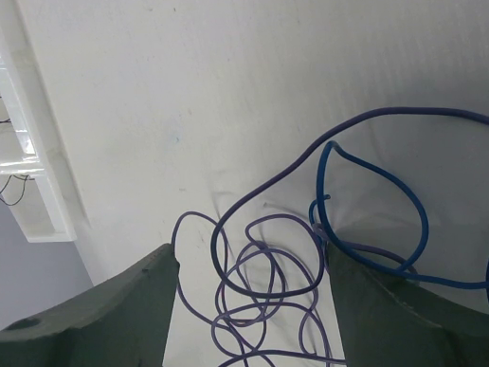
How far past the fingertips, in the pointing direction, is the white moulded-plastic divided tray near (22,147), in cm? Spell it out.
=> Twenty-five centimetres.
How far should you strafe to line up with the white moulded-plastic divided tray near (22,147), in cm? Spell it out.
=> Twenty-eight centimetres left.
